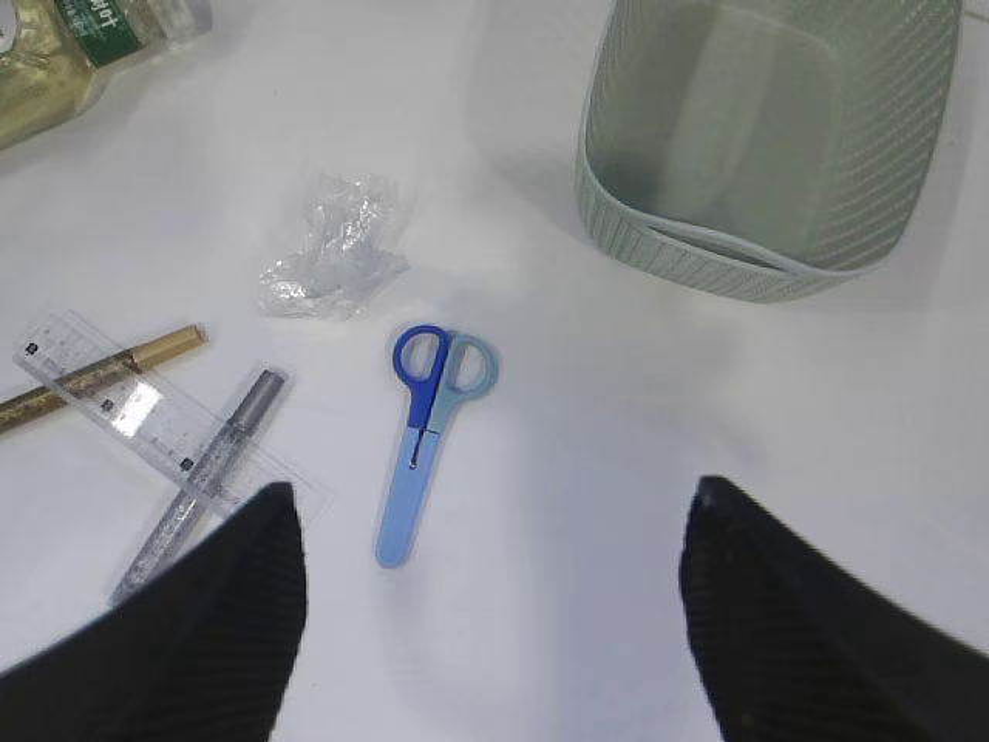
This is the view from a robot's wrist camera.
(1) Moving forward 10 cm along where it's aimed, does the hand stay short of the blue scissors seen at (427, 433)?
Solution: yes
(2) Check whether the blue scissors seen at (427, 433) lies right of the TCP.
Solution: no
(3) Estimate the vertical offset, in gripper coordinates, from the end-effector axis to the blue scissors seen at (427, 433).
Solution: down by 13.0 cm
